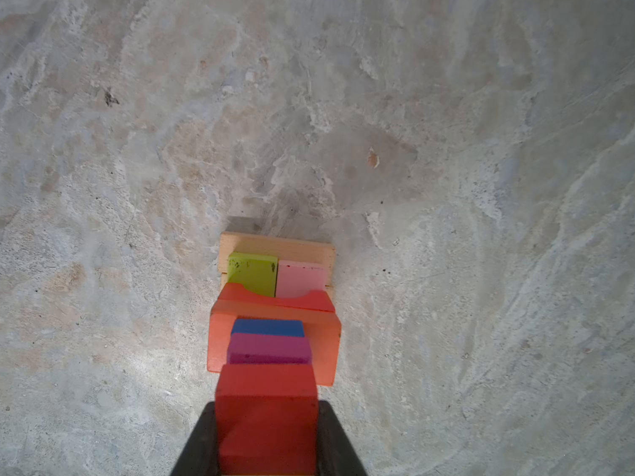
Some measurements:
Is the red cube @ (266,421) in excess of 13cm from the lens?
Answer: No.
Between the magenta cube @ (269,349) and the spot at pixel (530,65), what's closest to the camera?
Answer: The magenta cube @ (269,349).
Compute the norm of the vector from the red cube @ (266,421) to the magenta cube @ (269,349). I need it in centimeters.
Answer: Roughly 2.8cm.
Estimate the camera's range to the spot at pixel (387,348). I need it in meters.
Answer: Roughly 0.215m.
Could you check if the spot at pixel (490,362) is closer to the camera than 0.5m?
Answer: Yes.
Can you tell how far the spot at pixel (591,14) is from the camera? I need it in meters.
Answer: Roughly 0.209m.
